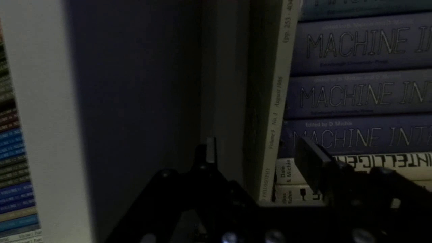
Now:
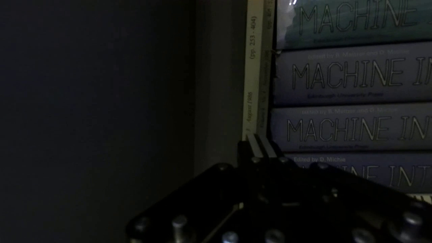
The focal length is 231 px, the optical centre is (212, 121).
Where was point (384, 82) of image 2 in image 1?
[390, 50]
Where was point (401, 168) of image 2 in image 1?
[401, 129]
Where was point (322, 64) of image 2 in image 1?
[334, 34]
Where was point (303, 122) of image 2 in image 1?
[315, 89]
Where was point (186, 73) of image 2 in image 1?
[195, 50]
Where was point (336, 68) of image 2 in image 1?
[347, 37]
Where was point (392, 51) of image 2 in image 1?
[397, 21]
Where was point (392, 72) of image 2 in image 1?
[397, 41]
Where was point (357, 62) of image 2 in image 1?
[366, 32]
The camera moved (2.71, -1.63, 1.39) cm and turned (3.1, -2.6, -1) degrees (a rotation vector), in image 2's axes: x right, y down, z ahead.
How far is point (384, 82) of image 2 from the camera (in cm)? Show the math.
Same point in image 1: (390, 50)
Lens distortion: small
Without the rotation = (390, 50) rotated by (-3.1, 2.6, 1) degrees = (406, 64)
Parallax in x = 406 - 384 = 22 px
Pixels from centre = 406 - 212 = 194 px
Depth = (focal length * move right - pixels from centre * move ahead) / parallax = (231 * 2.71 - 194 * 1.39) / 22 = (626.01 - 269.66) / 22 = 356.35 / 22 = 16.2 cm
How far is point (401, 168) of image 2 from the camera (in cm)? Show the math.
Same point in image 1: (401, 129)
Lens distortion: small
Without the rotation = (401, 129) rotated by (-3.1, 2.6, 1) degrees = (420, 146)
Parallax in y = 146 - 168 = -22 px
Pixels from centre = 146 - 121 = 25 px
Depth = (focal length * move down - pixels from centre * move ahead) / parallax = (231 * (-1.63) - 25 * 1.39) / (-22) = (-376.53 - 34.75) / (-22) = -411.28 / (-22) = 18.7 cm
